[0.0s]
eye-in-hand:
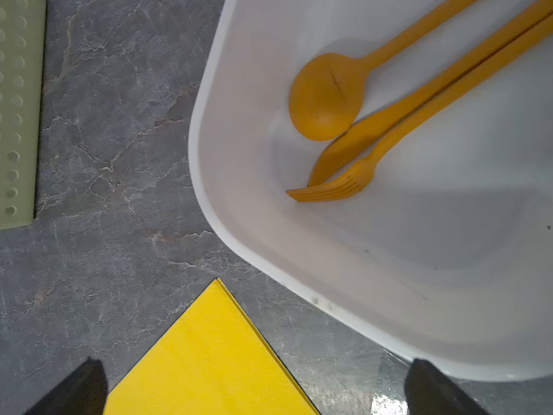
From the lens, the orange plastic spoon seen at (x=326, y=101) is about seven inches away.
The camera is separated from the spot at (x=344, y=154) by seven inches.
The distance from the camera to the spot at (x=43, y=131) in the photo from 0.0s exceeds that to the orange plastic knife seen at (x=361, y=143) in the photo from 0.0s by four inches.
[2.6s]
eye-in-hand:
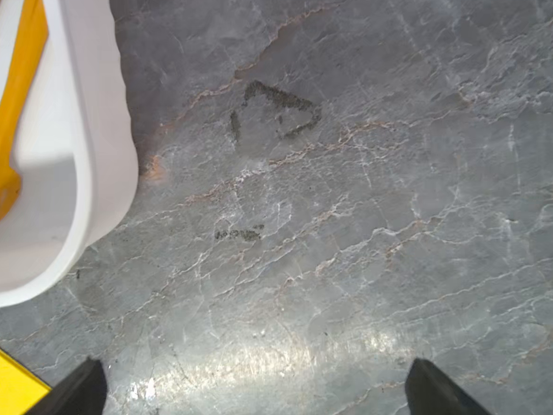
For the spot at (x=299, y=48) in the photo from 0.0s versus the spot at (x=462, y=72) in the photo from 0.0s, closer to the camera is the spot at (x=462, y=72) in the photo from 0.0s.
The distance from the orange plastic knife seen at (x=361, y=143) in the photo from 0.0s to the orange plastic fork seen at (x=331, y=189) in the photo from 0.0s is one inch.
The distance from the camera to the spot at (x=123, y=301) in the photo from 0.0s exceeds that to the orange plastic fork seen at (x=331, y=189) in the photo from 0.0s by three inches.
